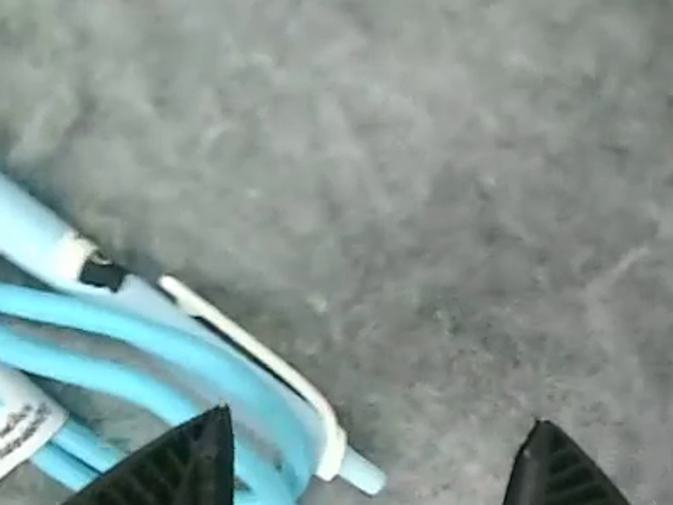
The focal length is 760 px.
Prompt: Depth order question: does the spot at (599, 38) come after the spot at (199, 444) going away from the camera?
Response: Yes

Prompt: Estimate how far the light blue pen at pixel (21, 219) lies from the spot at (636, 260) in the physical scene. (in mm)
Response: 118

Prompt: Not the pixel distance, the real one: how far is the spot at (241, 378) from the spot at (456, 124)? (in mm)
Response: 63

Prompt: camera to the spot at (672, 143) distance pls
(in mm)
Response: 154

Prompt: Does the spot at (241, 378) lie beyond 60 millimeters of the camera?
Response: Yes

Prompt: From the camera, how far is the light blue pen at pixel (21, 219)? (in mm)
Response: 137

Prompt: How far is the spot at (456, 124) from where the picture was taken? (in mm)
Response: 150

